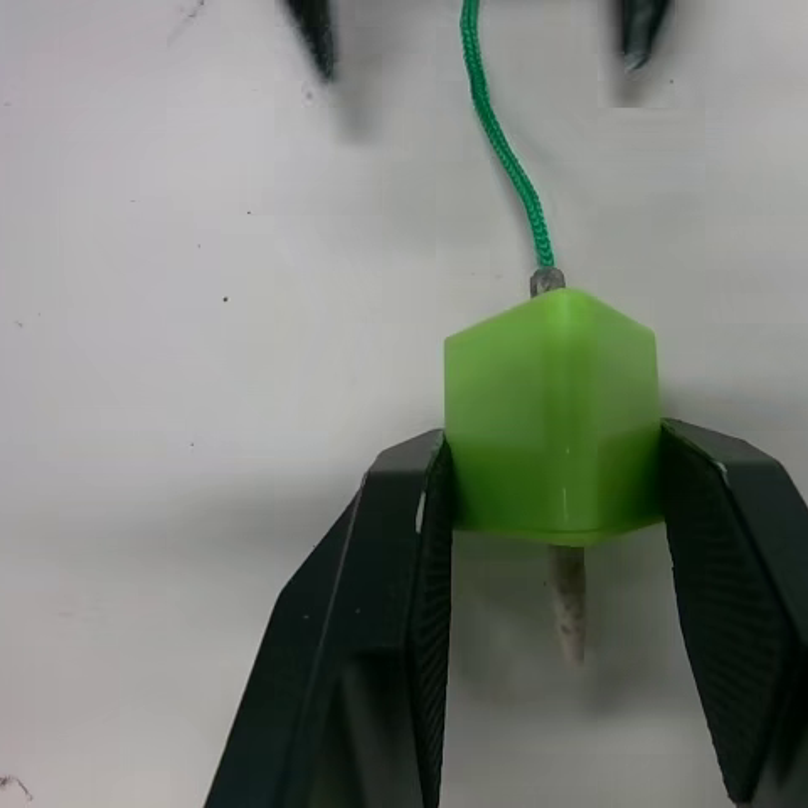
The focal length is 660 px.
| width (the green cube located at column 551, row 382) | 1 in. |
